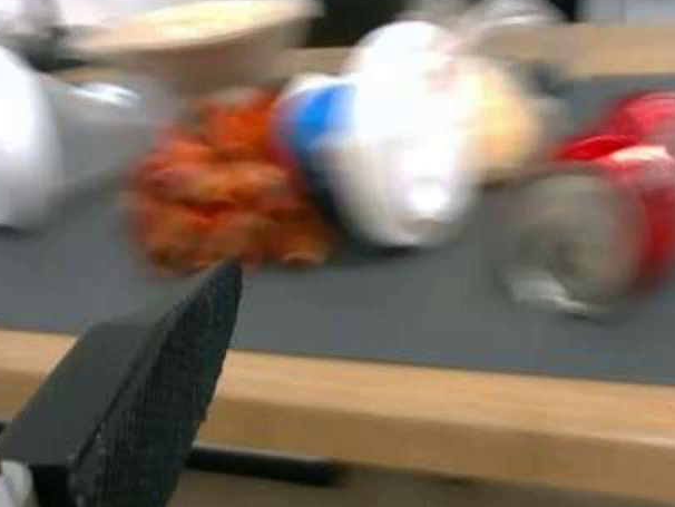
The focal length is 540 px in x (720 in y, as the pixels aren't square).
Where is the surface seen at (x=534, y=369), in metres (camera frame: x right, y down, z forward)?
(0.078, 0.034, 0.204)

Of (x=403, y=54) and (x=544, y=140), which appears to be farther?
(x=544, y=140)

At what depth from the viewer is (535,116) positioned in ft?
1.084

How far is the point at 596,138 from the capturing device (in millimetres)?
269

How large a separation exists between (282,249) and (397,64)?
0.092 m

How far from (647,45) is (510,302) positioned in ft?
1.620

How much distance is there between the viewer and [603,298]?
0.707ft

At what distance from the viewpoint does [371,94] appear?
0.259 m

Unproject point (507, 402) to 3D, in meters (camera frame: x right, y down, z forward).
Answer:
(0.063, 0.042, 0.194)

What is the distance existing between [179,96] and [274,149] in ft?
0.470

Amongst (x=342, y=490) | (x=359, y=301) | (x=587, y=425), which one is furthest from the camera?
(x=342, y=490)

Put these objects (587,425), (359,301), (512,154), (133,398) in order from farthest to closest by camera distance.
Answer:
(512,154) > (359,301) > (587,425) > (133,398)

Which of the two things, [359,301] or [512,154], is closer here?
[359,301]

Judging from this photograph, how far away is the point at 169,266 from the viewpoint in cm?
30.9

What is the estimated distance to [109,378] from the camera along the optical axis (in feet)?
0.268

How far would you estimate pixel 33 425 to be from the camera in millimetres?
76

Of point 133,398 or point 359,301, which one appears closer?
point 133,398

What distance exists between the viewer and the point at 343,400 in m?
0.212

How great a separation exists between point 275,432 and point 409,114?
127 mm

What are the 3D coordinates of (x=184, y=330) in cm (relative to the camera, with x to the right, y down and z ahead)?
(-2.6, 1.0, 9.6)

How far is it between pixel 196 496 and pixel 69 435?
123.5 cm

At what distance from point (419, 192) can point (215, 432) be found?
0.415 feet

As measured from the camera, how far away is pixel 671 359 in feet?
0.636
